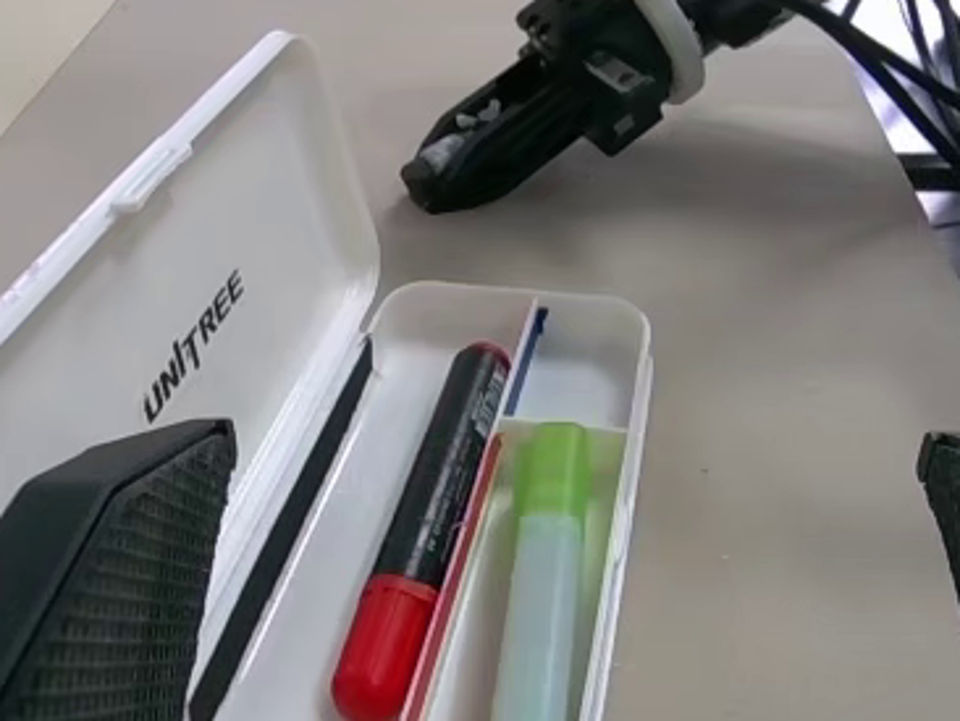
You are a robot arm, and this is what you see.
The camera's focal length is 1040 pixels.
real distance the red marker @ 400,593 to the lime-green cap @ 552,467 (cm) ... 5.5
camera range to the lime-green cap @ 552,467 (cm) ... 27.5
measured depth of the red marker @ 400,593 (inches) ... 9.7
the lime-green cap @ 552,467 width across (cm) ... 1.9
